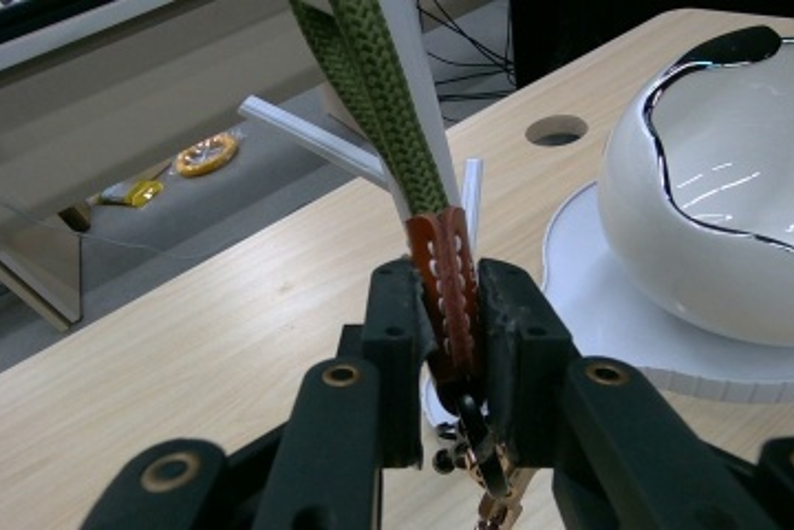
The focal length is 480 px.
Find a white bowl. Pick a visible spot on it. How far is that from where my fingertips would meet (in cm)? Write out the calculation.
Where the fingertips would meet: pixel (451, 297), depth ≈ 11.4 cm
White bowl: pixel (739, 175), depth ≈ 24.0 cm
Ahead = object depth − fingertip depth = 24.0 − 11.4 = 12.6 cm
Right of the fingertips ≈ 15.7 cm
Down from the fingertips ≈ -5.3 cm
Distance = √(ahead² + right² + down²) = √(12.6² + 15.7² + (-5.3)²) = 20.8 cm
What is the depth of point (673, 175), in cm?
24.6
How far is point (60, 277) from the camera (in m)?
1.541
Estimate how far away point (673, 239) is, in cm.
17.3
